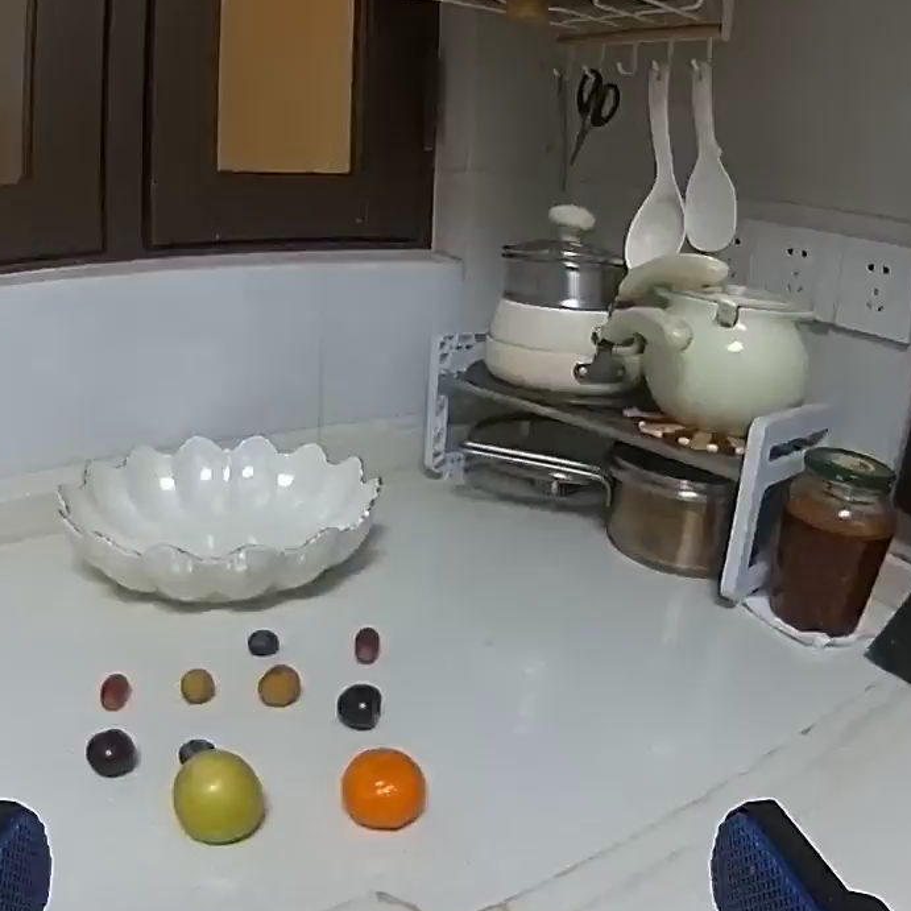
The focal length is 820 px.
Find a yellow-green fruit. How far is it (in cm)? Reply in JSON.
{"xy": [219, 802], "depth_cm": 39.5}
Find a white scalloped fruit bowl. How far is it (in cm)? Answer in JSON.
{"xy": [205, 522], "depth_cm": 77.7}
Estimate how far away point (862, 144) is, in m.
0.592
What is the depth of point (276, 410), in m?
0.869
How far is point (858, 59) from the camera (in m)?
0.561
